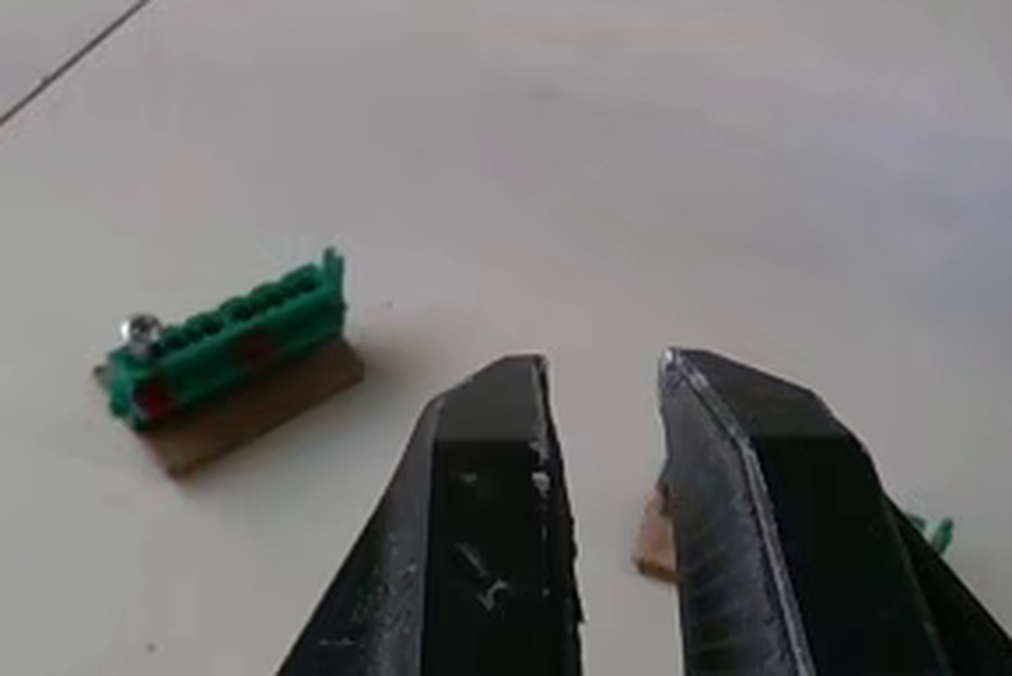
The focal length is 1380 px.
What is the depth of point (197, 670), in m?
0.216
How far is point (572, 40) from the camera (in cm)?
36.4
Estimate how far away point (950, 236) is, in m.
0.320
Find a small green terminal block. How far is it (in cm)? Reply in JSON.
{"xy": [169, 369], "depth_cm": 24.0}
